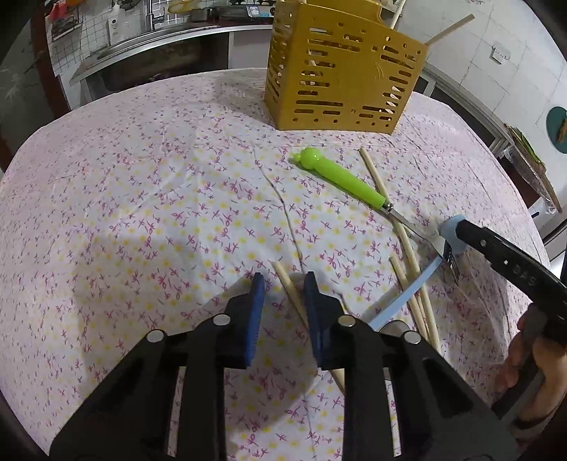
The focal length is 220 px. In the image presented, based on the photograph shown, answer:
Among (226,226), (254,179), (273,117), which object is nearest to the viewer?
(226,226)

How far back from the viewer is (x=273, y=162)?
0.569 ft

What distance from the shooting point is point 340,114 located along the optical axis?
20.0 cm

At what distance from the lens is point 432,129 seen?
0.272 metres

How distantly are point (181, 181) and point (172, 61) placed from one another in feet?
2.697

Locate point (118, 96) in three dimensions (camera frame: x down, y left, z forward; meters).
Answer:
(-0.206, 0.263, 0.226)

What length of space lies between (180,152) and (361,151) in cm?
17.1

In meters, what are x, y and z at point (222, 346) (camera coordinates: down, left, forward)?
(0.042, 0.021, 0.066)

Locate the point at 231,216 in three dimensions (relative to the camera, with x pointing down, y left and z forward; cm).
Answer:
(-0.7, 3.5, 14.3)

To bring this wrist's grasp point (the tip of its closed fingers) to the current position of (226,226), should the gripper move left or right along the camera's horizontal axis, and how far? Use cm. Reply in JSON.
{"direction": "left", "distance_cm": 3.6}

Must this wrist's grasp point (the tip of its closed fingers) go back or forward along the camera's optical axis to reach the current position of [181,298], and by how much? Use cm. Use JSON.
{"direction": "back", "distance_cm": 1.8}

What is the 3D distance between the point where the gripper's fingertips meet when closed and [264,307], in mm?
21

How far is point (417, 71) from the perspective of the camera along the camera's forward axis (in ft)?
0.517

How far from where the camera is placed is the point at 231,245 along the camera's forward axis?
0.435ft

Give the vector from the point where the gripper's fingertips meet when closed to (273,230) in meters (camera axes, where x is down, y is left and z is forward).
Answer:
(-0.032, 0.006, 0.011)

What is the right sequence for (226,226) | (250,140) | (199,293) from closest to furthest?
(199,293) → (226,226) → (250,140)

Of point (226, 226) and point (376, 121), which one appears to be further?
point (376, 121)

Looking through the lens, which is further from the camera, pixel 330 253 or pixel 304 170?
pixel 304 170

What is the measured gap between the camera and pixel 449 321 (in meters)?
0.121

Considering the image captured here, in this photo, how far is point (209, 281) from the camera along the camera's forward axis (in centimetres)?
12.0

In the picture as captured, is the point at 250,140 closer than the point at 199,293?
No

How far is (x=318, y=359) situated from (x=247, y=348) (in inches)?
1.00

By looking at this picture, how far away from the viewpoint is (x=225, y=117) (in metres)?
0.201

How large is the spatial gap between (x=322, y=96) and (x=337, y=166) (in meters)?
0.076

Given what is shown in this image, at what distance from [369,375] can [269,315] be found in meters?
0.073

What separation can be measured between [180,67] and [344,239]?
0.929 meters

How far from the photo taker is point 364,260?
0.139 m
